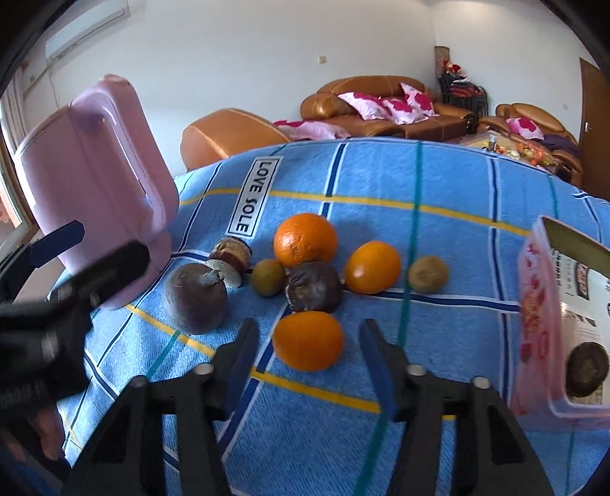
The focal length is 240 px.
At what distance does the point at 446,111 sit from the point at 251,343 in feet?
10.703

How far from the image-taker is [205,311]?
13.2cm

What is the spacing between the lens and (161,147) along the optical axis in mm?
1497

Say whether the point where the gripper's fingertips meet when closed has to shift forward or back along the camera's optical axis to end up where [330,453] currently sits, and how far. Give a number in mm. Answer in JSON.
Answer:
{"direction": "back", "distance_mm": 42}

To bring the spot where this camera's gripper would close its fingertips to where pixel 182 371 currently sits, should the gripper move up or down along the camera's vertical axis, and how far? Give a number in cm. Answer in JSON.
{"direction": "down", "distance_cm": 3.7}

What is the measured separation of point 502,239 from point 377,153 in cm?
14.0

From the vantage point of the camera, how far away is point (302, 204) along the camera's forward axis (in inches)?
8.16

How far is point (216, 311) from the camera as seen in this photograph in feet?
0.454

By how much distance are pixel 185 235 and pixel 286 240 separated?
0.491 ft

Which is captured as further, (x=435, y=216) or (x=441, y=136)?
(x=441, y=136)

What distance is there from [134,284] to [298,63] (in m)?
2.429

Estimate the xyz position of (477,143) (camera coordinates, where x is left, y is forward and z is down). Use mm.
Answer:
(-1185, 1150, -832)

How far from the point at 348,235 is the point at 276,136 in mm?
811

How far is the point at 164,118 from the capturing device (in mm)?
1373

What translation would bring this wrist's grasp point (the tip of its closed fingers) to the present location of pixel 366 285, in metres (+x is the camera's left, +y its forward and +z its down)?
(-0.037, 0.019, -0.022)

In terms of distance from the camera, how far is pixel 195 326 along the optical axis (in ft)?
0.428

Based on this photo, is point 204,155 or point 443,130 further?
point 443,130

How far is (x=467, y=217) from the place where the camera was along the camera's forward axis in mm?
163

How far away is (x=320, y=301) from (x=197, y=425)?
0.338 ft

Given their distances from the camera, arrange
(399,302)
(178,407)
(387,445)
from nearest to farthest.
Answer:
(178,407)
(387,445)
(399,302)

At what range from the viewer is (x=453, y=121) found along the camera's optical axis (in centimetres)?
188.5

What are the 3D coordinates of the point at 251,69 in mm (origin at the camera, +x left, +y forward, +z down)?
(491, 1499, -1701)

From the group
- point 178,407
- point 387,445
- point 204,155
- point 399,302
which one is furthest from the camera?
point 204,155

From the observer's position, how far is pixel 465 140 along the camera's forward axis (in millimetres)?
1214

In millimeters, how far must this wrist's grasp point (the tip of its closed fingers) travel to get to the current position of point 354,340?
30

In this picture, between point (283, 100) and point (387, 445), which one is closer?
point (387, 445)

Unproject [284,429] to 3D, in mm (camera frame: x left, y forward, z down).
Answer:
(12, 101, 88)
